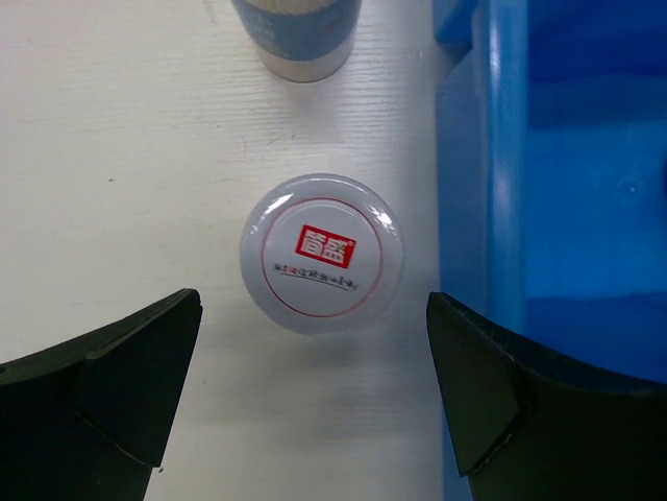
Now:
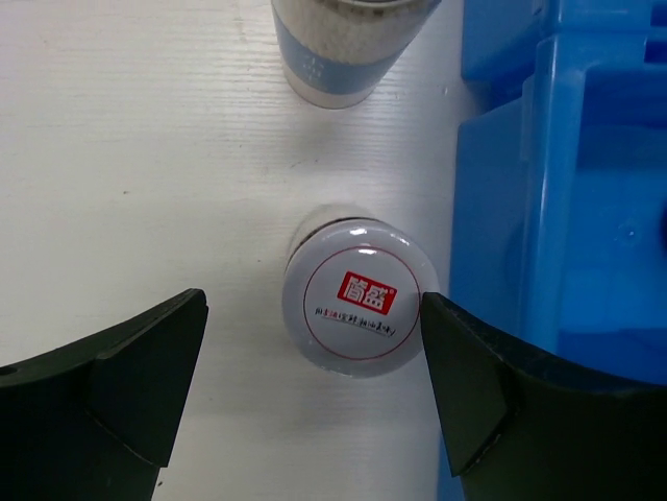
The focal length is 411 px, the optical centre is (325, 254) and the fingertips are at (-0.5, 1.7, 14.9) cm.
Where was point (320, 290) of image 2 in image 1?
[277, 246]
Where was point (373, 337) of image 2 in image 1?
[336, 292]
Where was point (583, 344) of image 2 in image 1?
[583, 312]
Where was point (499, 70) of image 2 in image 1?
[464, 23]
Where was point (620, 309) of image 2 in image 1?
[625, 273]
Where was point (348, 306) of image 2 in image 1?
[307, 261]
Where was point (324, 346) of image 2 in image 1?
[287, 304]
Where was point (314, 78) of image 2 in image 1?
[271, 43]
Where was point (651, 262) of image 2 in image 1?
[657, 220]
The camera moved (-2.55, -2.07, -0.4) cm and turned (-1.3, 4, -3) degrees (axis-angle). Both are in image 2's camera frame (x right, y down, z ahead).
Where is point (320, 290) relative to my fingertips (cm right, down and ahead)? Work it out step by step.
In image 1: (277, 246)
Lens distortion: small
With the camera's turn undone = (277, 246) rotated by (1.3, -4, 3) degrees = (248, 233)
Shift in x = 248 − 320 = -72 px
Pixels from centre = 248 − 325 = -77 px
Depth = (focal length × move right − pixels from centre × move ahead) / shift = (411 × (-2.55) − (-77) × (-0.4)) / (-72) = (-1048.05 − 30.8) / (-72) = -1078.85 / (-72) = 15.0 cm
Right of the camera = (x − centre x) × depth / focal length = (320 − 325) × 15.0 / 411 = -0.2 cm
Down from the camera = (y − centre y) × depth / focal length = (290 − 254) × 15.0 / 411 = 1.3 cm
Offset = (right, down, depth) − fingertips = (-0.2, 1.3, 15.0) − (-0.5, 1.7, 14.9) = (0.3, -0.4, 0.1) cm
Between the fingers? yes
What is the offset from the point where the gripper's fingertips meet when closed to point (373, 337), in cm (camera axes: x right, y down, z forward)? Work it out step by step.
In image 1: (336, 292)
Lens distortion: small
With the camera's turn undone = (336, 292) rotated by (1.3, -4, 3) degrees = (306, 282)
Shift in x = 306 − 373 = -67 px
Pixels from centre = 306 − 325 = -19 px
Depth = (focal length × move right − pixels from centre × move ahead) / shift = (411 × (-2.55) − (-19) × (-0.4)) / (-67) = (-1048.05 − 7.6) / (-67) = -1055.65 / (-67) = 15.8 cm
Right of the camera = (x − centre x) × depth / focal length = (373 − 325) × 15.8 / 411 = 1.8 cm
Down from the camera = (y − centre y) × depth / focal length = (337 − 254) × 15.8 / 411 = 3.2 cm
Offset = (right, down, depth) − fingertips = (1.8, 3.2, 15.8) − (-0.5, 1.7, 14.9) = (2.3, 1.5, 0.9) cm
Between the fingers? maybe
